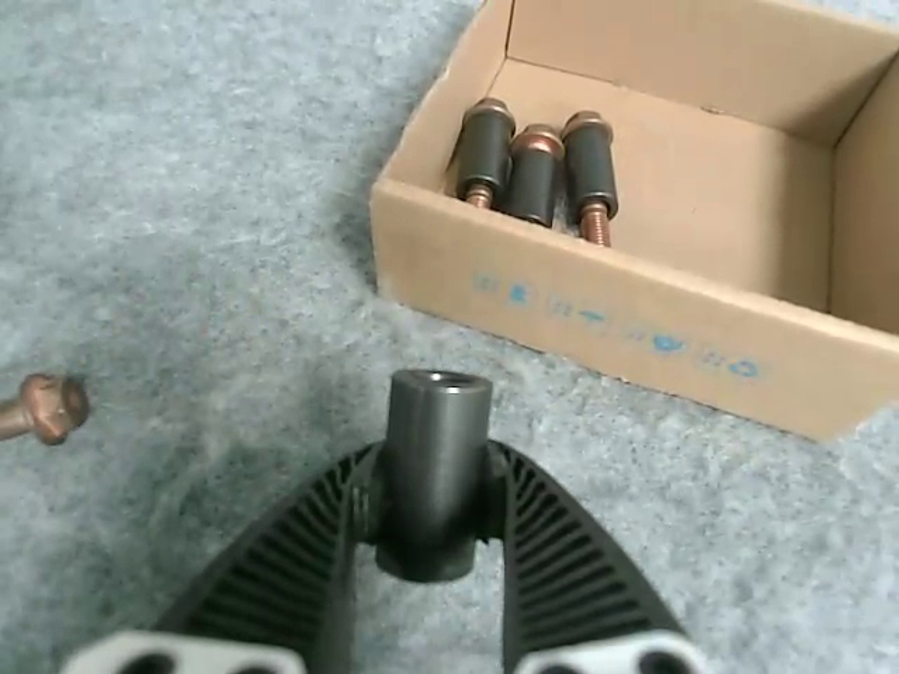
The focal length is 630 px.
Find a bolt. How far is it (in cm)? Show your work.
Pixel: (51, 407)
Edges: (40, 440), (48, 375)
Apparent span = √((48 − 40)² + (440 − 375)²) = 65 px
Physical span ≈ 1.8 cm
Distance = focal length × physical span ÷ apparent span = 630 × 1.8 ÷ 65 = 17.4 cm
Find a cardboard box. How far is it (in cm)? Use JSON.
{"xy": [740, 295], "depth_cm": 15.9}
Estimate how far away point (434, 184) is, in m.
0.232
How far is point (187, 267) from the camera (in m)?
0.211
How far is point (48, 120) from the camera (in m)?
0.242
